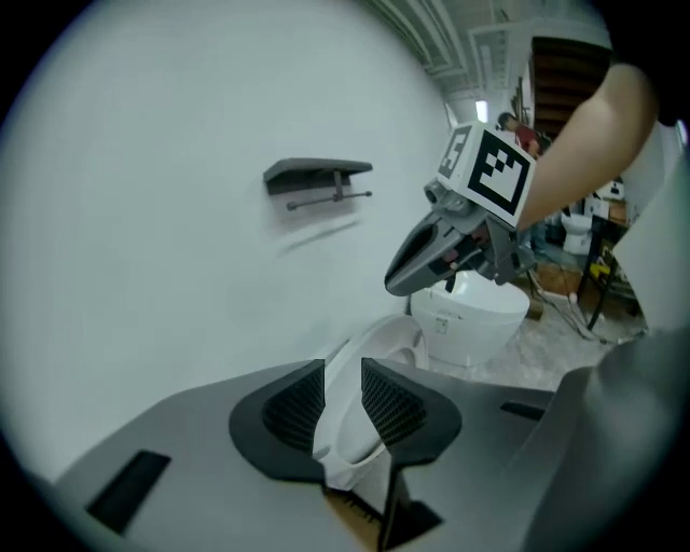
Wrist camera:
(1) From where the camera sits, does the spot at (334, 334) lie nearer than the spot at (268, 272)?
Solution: no
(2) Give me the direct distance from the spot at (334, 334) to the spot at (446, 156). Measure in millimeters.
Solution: It comes to 570 mm.
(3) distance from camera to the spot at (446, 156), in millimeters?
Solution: The depth is 120 mm.
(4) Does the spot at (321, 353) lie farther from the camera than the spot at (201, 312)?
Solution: yes
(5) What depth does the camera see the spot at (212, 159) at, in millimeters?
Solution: About 229 mm.
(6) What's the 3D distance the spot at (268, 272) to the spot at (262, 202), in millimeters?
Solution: Straight line: 164 mm.
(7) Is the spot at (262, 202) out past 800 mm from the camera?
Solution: no
